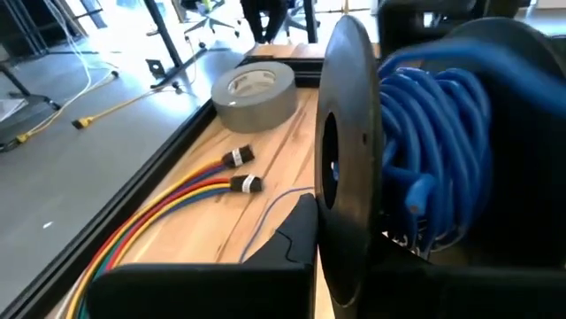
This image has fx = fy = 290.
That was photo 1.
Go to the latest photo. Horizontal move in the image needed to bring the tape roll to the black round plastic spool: right.
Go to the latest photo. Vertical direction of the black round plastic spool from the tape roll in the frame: down
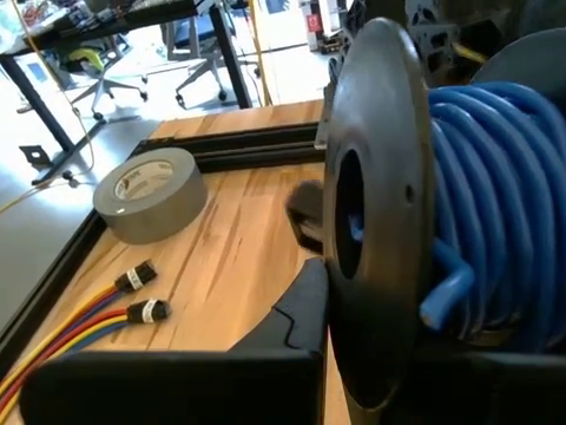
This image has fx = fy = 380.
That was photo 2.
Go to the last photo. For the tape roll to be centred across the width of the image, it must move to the right.
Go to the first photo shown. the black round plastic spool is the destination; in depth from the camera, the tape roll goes closer
